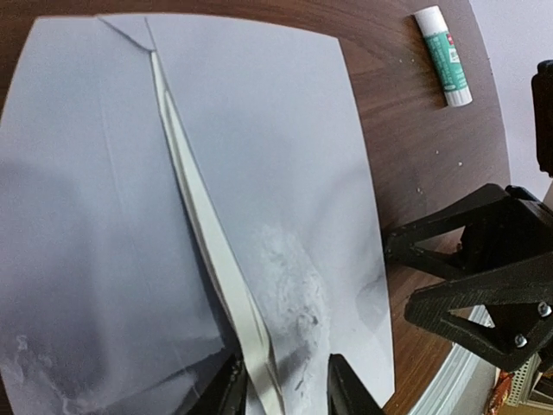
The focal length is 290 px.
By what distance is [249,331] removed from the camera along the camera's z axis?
0.298 feet

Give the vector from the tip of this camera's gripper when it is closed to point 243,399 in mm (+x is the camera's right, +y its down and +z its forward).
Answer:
(-15, 9, -8)

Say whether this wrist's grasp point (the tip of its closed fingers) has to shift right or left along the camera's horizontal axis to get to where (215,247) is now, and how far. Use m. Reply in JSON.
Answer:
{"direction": "left", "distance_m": 0.021}

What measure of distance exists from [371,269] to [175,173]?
0.105 meters

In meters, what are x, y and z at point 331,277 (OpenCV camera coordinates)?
(0.020, 0.026, 0.121)

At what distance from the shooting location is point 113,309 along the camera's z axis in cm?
6.7

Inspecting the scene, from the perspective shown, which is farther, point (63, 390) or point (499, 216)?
point (499, 216)

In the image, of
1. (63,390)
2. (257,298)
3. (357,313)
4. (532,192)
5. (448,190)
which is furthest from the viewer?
(532,192)

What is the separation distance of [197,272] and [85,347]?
0.132 ft

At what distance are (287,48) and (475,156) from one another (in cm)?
27.7

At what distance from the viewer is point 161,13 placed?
7.5 cm

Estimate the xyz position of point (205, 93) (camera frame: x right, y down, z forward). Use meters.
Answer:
(-0.025, -0.039, 0.084)

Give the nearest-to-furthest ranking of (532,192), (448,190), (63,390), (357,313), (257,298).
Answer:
(63,390) < (257,298) < (357,313) < (448,190) < (532,192)

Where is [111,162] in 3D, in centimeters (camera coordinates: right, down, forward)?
(-4.6, -1.4, 6.7)

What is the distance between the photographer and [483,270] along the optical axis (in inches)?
5.98

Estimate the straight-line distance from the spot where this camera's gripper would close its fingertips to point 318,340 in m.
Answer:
0.027

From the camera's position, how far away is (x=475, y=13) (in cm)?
42.1

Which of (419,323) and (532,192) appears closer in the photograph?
(419,323)

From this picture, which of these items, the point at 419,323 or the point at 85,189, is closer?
the point at 85,189

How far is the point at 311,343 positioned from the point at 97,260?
8.8 cm

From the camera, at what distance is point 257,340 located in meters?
0.093

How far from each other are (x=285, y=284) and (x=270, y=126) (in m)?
0.057

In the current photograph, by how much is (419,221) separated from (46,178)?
15.8 cm

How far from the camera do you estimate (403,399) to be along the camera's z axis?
7.28 inches

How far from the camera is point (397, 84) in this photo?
0.164 m

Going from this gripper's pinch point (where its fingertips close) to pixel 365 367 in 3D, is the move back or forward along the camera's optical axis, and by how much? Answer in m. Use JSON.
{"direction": "forward", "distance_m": 0.049}

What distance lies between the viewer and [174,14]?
0.077m
